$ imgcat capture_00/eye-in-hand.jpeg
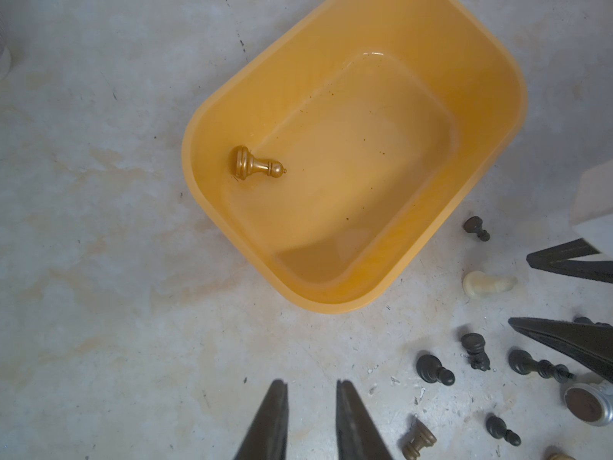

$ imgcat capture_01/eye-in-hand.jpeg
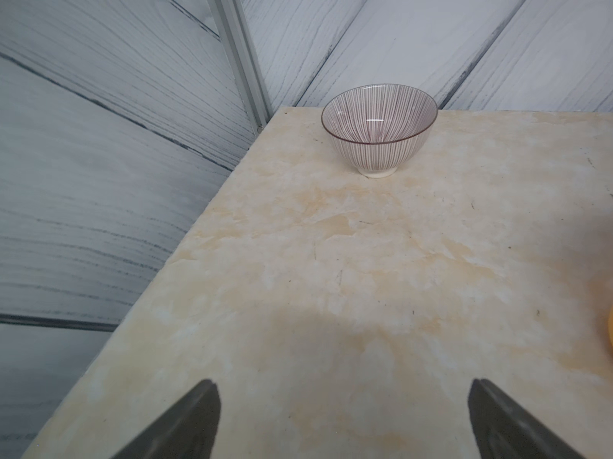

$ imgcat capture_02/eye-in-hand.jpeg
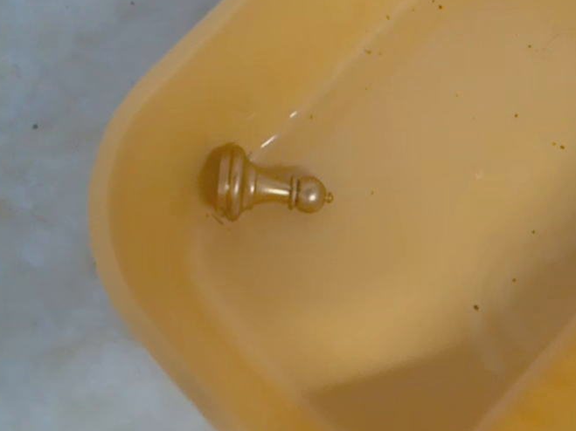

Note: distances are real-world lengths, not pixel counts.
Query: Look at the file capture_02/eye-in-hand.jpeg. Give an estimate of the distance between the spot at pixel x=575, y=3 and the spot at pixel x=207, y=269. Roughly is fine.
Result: 179 mm
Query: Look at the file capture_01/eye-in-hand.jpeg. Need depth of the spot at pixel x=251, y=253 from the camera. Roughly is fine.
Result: 241 mm
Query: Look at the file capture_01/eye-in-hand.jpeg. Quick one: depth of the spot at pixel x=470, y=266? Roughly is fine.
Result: 192 mm
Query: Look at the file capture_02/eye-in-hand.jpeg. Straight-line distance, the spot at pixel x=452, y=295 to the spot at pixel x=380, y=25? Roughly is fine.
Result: 105 mm
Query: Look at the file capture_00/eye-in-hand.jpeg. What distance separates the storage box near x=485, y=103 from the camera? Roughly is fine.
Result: 226 mm
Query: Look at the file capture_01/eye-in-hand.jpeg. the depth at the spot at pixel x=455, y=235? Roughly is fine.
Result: 212 mm
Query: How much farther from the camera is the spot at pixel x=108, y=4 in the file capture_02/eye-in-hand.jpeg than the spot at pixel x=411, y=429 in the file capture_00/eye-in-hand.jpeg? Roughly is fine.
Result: 46 mm
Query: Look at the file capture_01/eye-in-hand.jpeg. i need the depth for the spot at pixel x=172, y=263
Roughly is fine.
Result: 251 mm
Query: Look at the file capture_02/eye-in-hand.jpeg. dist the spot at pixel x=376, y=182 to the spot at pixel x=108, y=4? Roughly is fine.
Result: 128 mm
